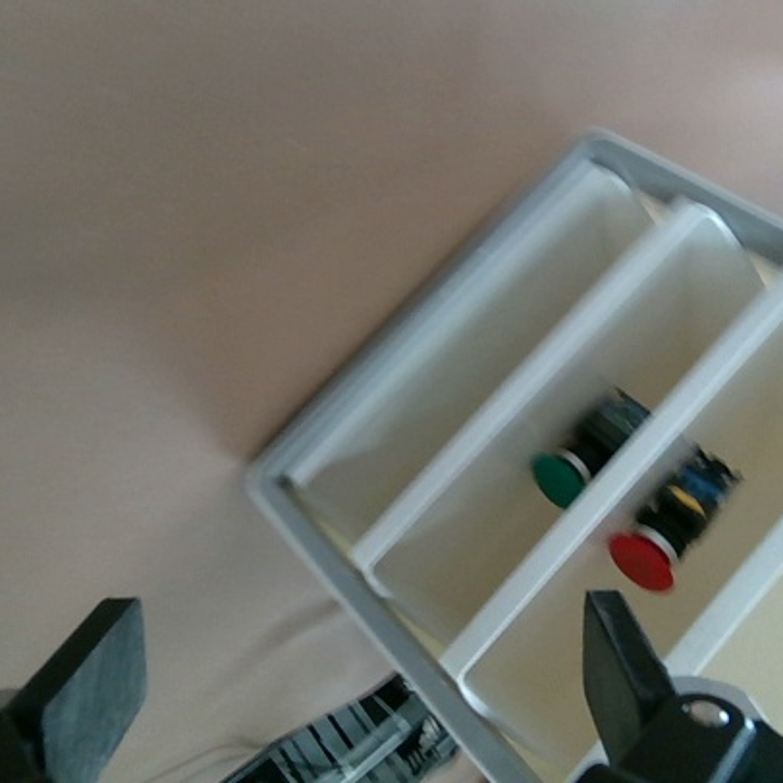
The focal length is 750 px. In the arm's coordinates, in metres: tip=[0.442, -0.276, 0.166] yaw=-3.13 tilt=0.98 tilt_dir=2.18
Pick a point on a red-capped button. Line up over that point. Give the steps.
Red-capped button: at (637, 556)
Where the gripper would land: (48, 222)
Gap right in the picture ≈ 0.153 m
Gap up in the picture ≈ -0.190 m
Picture right, in the arm's axes = (cos(yaw), sin(yaw)) = (cos(-3.13), sin(-3.13)) = (-1.000, -0.012)
Picture up, in the arm's axes = (-sin(yaw), cos(yaw)) = (0.012, -1.000)
Move = gap right * picture right + gap up * picture up = 0.153 * (-1.000, -0.012) + (-0.190) * (0.012, -1.000) = (-0.155, 0.188) m
Goal = tip + move = (0.442, -0.276) + (-0.155, 0.188) = (0.287, -0.088) m
Length of the move = sqrt((-0.155)^2 + 0.188^2) = 0.244 m
Lined up before moving (within 0.02 m)? 0.244 >= 0.02, so no
